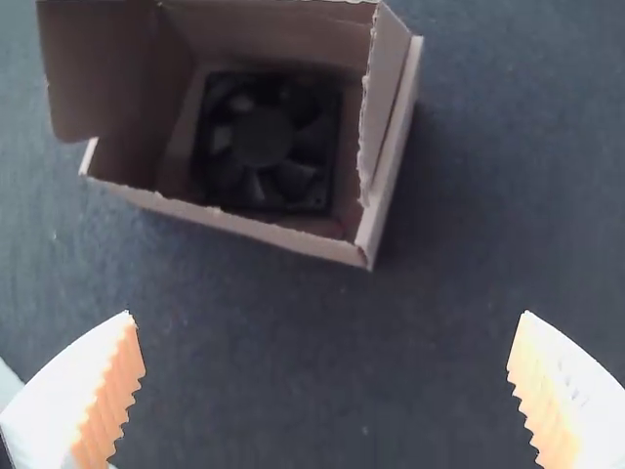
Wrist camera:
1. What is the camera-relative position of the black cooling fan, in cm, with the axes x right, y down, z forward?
(-3.3, -7.7, 34.0)
